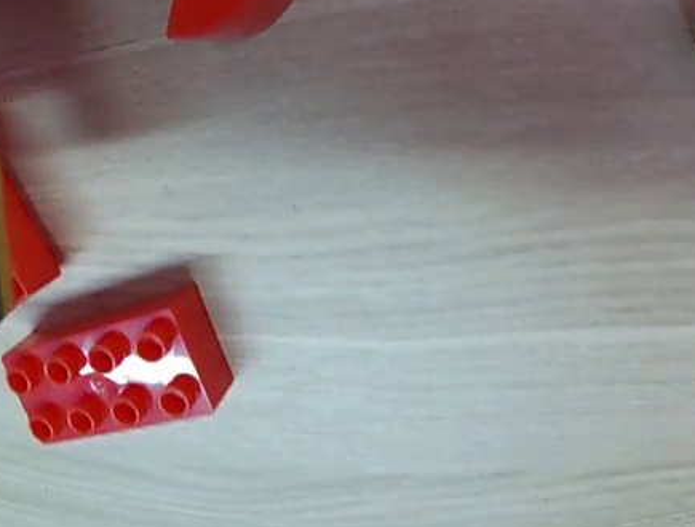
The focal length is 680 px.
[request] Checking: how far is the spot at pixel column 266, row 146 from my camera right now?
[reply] Along the camera's viewing axis, the spot at pixel column 266, row 146 is 17.0 cm out.
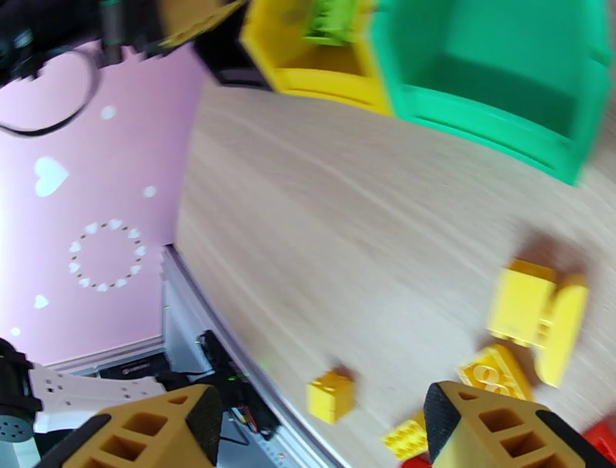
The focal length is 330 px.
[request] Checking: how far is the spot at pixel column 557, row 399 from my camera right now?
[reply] Along the camera's viewing axis, the spot at pixel column 557, row 399 is 15.5 cm out.
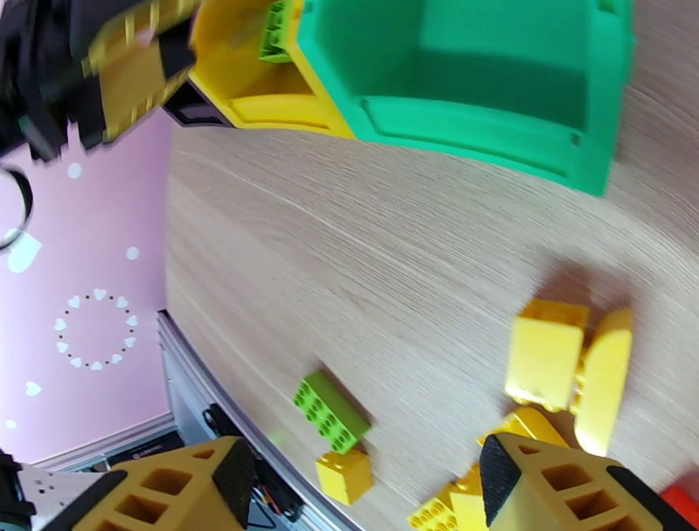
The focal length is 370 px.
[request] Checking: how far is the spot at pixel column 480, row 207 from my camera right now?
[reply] Along the camera's viewing axis, the spot at pixel column 480, row 207 is 17.6 cm out.
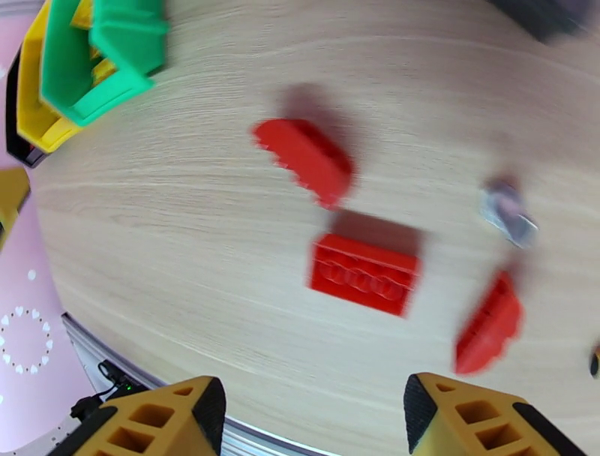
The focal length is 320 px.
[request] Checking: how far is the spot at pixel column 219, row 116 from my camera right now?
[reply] Along the camera's viewing axis, the spot at pixel column 219, row 116 is 20.6 cm out.
